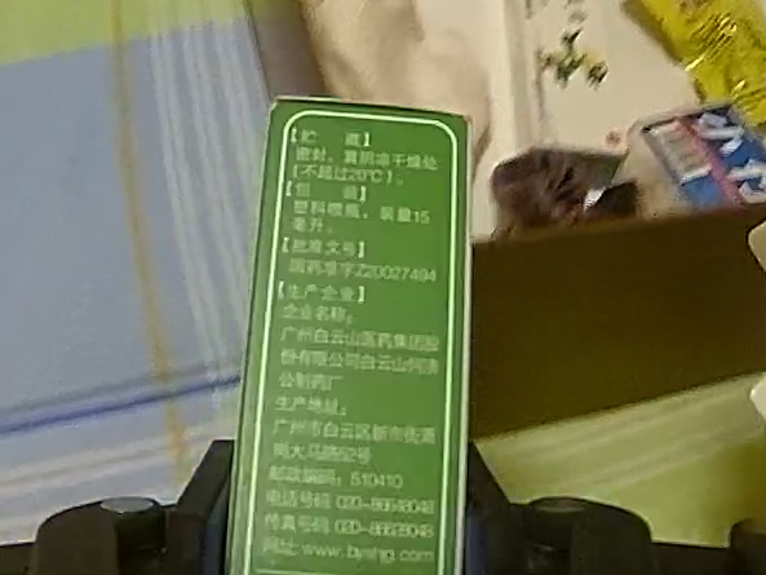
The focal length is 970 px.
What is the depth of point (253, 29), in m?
0.416
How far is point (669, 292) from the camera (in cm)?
25.1
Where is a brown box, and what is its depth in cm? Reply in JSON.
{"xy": [631, 301], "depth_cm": 25.0}
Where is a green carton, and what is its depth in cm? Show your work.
Location: (354, 392)
Endpoints: (240, 408), (466, 422)
Apparent span = √((466 − 240)² + (422 − 408)²) = 226 px
Physical span ≈ 2.9 cm
Depth = focal length × physical span / apparent span = 970 × 2.9 / 226 = 12.4 cm
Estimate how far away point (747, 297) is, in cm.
26.8
